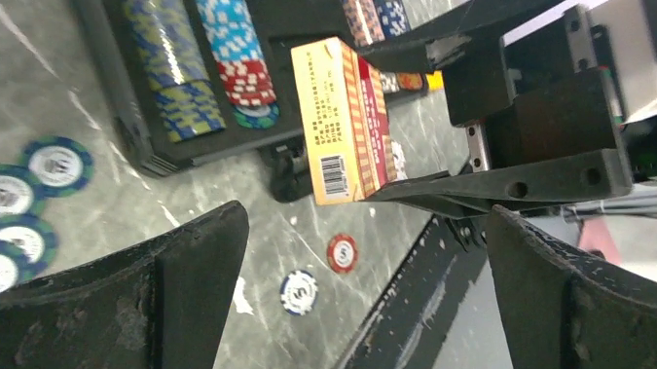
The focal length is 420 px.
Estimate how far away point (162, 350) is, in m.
0.09
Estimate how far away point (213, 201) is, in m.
0.34
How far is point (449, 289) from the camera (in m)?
0.55
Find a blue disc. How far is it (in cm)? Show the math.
Pixel: (56, 158)
Opposite edges: (38, 139), (81, 189)
Size in the image = √((81 - 38)² + (189 - 139)²) = 66 px
Real size ≈ 4.0 cm
Distance from the camera = focal length · real size / size in the image = 420 · 4.0 / 66 = 25.5 cm
